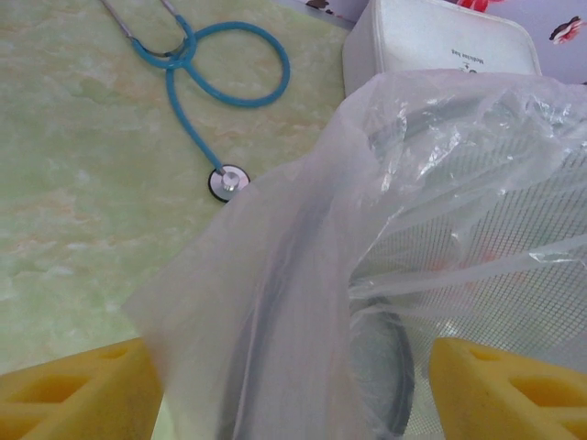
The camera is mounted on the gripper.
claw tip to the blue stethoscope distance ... 31 cm
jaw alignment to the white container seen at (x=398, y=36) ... right: 11 cm, then up: 6 cm
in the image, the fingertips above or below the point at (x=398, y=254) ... below
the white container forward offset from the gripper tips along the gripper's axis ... 41 cm
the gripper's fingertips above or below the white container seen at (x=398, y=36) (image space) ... below
